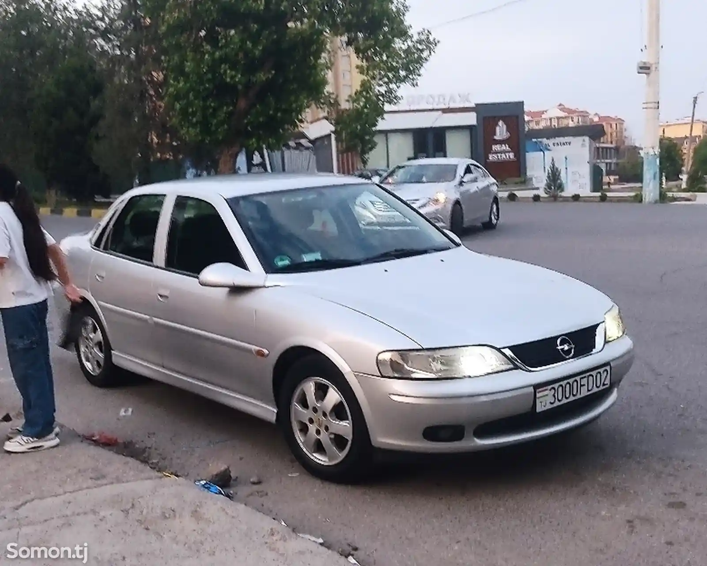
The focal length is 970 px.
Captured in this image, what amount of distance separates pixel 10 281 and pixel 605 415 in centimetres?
350

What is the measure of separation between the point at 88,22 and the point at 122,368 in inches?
1026

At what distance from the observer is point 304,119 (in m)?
26.3

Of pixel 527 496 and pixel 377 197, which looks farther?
pixel 377 197

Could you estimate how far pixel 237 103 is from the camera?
23188 millimetres

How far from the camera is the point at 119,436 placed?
591 centimetres

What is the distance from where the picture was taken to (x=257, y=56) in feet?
72.4

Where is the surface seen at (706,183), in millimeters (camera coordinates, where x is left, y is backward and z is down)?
(-15323, -42031, -4300)

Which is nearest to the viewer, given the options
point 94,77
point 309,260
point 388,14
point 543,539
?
point 543,539

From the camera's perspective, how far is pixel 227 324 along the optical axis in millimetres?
5309

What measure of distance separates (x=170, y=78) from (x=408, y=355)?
20346 mm

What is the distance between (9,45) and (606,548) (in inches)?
1256

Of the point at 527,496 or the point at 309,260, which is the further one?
the point at 309,260

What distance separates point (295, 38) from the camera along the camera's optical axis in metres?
22.1

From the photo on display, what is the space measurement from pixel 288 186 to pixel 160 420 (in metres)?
1.70

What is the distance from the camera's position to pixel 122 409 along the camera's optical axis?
646cm

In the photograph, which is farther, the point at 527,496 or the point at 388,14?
the point at 388,14

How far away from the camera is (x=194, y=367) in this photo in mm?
5684

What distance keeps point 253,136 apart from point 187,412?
18.0 metres

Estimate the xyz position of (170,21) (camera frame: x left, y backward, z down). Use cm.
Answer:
(425, -2245, -605)

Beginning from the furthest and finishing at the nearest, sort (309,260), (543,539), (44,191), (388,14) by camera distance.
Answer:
1. (44,191)
2. (388,14)
3. (309,260)
4. (543,539)

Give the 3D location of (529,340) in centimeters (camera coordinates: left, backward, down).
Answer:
(-82, -451, 27)

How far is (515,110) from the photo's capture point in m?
51.9
